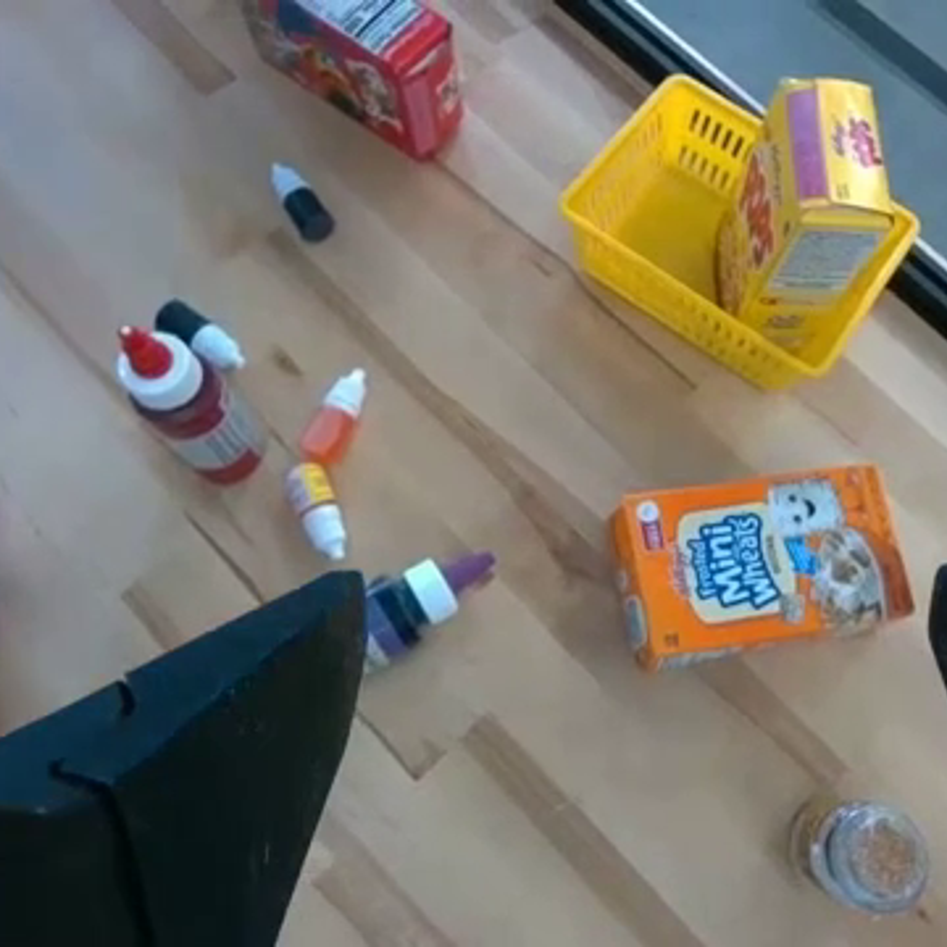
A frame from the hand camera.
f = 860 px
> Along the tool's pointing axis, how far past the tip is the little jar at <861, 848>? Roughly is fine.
Along the tool axis, the little jar at <861, 848> sits beyond the tool tip by 0.16 m.
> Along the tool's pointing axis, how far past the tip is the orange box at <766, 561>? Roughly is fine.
Along the tool axis, the orange box at <766, 561> sits beyond the tool tip by 0.24 m.
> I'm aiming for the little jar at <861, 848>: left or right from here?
Relative to the end effector, the little jar at <861, 848> falls on the right.
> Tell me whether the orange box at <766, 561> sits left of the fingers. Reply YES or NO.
NO.
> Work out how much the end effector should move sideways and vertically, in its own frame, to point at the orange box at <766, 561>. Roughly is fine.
The sideways and vertical offset from the gripper's axis to the orange box at <766, 561> is 0.07 m right and 0.12 m down.
